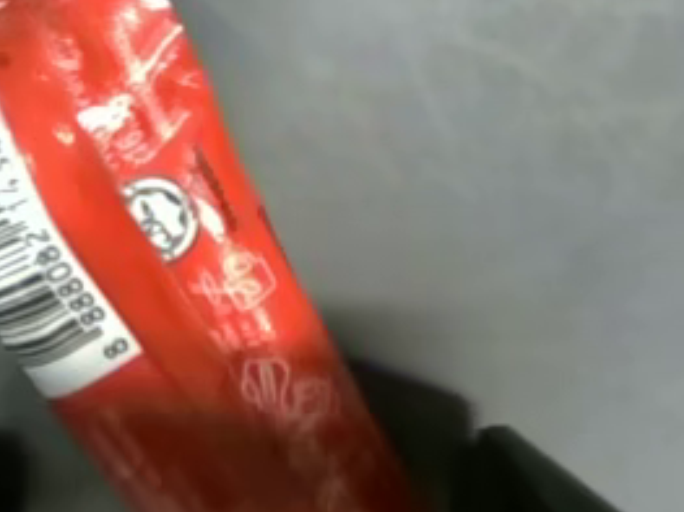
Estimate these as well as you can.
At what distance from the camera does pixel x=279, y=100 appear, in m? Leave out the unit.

0.095

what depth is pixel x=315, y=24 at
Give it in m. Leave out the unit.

0.094

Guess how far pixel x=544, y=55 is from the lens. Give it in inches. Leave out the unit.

3.9

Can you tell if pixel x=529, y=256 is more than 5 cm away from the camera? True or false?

True.

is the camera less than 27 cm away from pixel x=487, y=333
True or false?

True.

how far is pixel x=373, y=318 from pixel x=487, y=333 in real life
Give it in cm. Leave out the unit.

1.4

